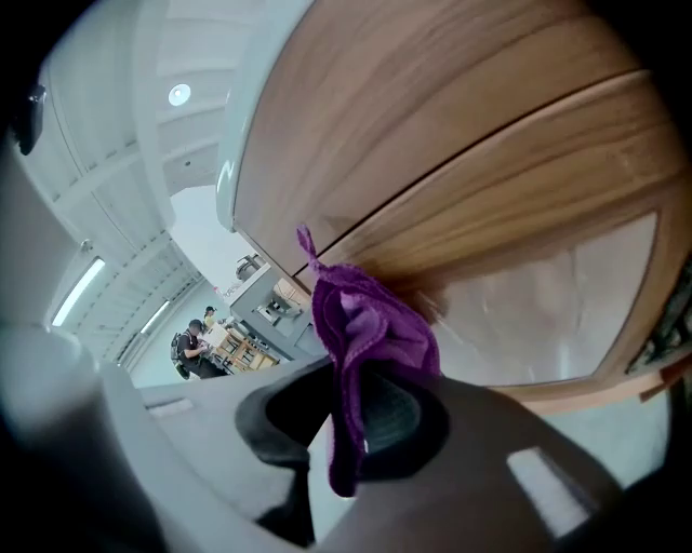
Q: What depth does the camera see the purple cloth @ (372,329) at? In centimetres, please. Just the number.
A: 9.5
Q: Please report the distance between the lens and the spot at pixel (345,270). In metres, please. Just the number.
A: 0.110
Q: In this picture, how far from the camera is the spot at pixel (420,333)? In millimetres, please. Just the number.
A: 101
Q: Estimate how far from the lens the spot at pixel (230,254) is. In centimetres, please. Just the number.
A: 268.4
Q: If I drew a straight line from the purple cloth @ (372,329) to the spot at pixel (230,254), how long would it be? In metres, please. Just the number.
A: 3.428
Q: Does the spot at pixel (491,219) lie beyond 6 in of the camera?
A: no
